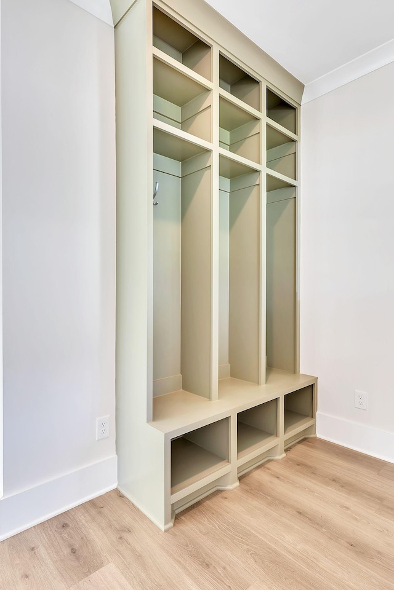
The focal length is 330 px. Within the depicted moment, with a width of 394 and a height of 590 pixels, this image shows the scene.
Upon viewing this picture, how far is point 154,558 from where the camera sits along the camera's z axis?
131cm

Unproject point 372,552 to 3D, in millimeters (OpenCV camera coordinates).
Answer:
(701, 1030, 1333)

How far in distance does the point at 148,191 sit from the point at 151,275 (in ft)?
1.32

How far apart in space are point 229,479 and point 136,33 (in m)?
2.29

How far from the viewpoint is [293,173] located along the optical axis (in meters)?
2.54

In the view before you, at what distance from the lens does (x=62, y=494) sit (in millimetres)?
1605

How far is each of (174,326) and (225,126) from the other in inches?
56.4

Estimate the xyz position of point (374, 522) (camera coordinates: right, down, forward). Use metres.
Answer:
(0.80, 1.03, 1.51)

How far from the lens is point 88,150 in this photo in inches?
67.4

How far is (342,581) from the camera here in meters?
1.20

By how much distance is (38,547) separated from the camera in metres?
1.37

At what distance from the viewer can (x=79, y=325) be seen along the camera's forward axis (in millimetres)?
1692

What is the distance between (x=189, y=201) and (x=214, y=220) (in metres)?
0.26

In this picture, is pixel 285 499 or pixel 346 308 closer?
pixel 285 499

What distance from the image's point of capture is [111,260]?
1812mm

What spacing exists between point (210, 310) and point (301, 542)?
113 cm

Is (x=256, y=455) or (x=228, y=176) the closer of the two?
(x=256, y=455)

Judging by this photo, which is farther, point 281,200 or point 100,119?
point 281,200

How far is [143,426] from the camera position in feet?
5.30

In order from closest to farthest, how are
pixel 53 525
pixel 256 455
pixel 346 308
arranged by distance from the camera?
pixel 53 525 < pixel 256 455 < pixel 346 308

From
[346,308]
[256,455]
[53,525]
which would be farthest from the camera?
[346,308]

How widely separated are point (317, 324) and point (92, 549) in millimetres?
1876

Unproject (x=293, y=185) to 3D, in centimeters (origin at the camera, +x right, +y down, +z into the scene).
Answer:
(72, -82, 250)
